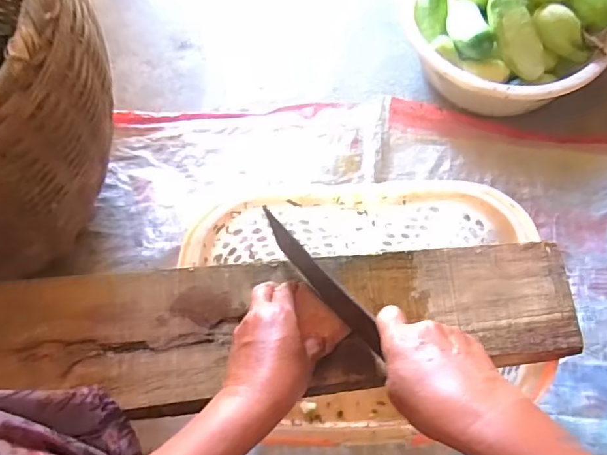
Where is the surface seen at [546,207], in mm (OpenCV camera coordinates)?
(403, -33, 804)

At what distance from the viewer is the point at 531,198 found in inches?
31.84

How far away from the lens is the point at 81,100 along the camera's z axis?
58.7 centimetres

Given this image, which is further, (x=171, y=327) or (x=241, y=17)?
(x=241, y=17)

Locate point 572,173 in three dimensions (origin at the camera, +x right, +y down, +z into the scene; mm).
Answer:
(455, -90, 822)

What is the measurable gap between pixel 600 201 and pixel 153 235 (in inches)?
28.98

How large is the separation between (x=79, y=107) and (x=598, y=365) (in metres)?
0.759

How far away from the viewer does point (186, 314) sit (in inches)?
20.64

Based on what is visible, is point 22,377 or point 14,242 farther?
point 14,242

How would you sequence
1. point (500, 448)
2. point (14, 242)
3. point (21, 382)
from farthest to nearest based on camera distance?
1. point (14, 242)
2. point (21, 382)
3. point (500, 448)

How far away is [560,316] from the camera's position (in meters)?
0.493

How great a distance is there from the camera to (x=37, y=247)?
636 millimetres

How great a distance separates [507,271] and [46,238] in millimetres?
532

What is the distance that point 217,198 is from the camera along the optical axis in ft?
2.822

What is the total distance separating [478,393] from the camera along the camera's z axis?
306 mm

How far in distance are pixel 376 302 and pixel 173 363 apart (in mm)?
212

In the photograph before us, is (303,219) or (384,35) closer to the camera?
(303,219)

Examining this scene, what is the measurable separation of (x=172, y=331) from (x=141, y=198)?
0.414 meters

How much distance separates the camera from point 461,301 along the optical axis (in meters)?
0.509

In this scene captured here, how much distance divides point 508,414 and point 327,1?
0.966 metres

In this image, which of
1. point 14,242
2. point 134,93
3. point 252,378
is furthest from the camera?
point 134,93

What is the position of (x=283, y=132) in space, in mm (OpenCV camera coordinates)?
(-30, -159, 917)

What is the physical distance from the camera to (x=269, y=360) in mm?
393
